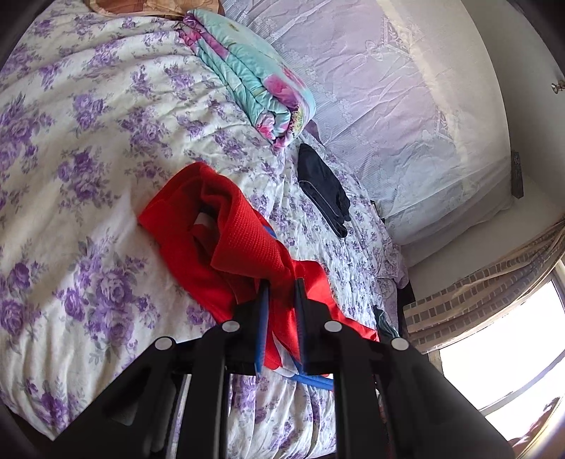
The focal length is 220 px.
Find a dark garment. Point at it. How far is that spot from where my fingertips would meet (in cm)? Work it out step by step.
Where the fingertips would meet: at (280, 288), depth ≈ 13.1 cm
Dark garment: at (336, 212), depth ≈ 65.9 cm
Ahead = object depth - fingertip depth = 65.9 - 13.1 = 52.8 cm
Right of the fingertips ≈ 17.4 cm
Down from the fingertips ≈ -9.5 cm
Total distance = √(ahead² + right² + down²) = √(52.8² + 17.4² + (-9.5)²) = 56.4 cm
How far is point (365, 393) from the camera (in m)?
0.045
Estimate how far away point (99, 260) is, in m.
0.106
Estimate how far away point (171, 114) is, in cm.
22.8
